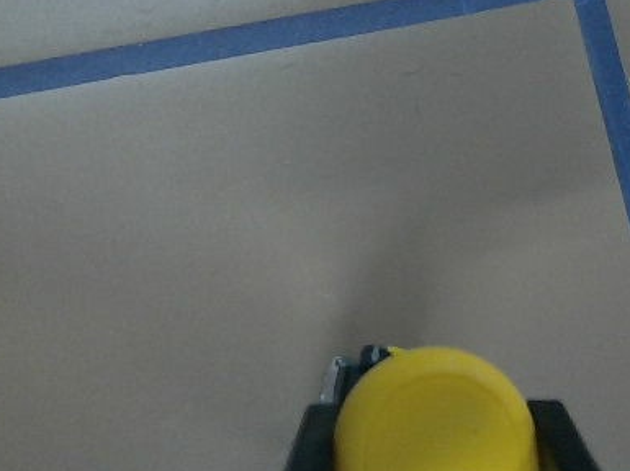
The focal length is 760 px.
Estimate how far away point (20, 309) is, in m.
0.230
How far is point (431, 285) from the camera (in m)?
0.231
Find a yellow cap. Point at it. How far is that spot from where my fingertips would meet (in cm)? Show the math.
Where the fingertips would meet: pixel (430, 450), depth ≈ 16.0 cm
Yellow cap: pixel (434, 430), depth ≈ 14.5 cm
Ahead = object depth - fingertip depth = 14.5 - 16.0 = -1.5 cm
Right of the fingertips ≈ 0.0 cm
Down from the fingertips ≈ -0.9 cm
Total distance = √(ahead² + right² + down²) = √((-1.5)² + 0.0² + (-0.9)²) = 1.7 cm
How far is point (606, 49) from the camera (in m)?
0.242
